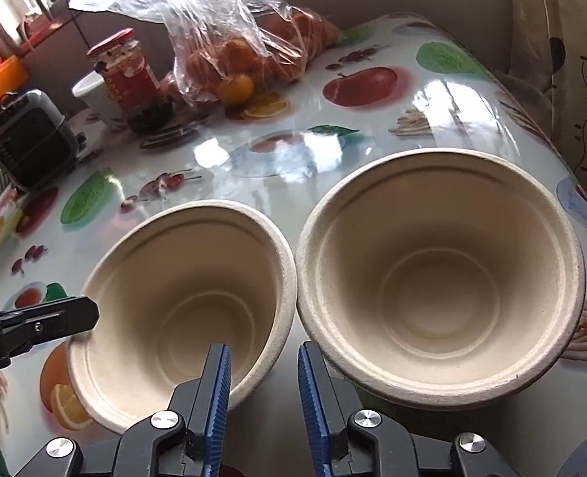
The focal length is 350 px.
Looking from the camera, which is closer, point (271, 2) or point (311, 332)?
point (311, 332)

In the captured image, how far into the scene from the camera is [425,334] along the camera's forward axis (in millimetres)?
163

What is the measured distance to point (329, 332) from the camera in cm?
13.1

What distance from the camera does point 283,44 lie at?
36.6 cm

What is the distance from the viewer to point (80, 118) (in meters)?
0.567

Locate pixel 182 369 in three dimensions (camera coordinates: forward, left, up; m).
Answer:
(0.181, 0.062, -0.074)

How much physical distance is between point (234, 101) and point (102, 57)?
0.172 m

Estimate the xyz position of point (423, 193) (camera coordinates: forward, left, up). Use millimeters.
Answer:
(180, -71, 25)

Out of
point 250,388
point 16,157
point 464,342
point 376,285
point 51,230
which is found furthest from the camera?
point 16,157

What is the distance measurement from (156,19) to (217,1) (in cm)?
8.3

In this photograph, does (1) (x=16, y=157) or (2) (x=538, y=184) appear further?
(1) (x=16, y=157)

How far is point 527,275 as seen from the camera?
141mm

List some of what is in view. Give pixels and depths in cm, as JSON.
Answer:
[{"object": "held bowl", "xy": [181, 314], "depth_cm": 20.1}]

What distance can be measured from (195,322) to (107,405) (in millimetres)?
75

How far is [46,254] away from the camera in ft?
0.999

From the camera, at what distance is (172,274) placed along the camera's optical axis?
0.203m

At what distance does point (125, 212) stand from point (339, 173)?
0.201 m

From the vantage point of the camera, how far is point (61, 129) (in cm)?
39.9
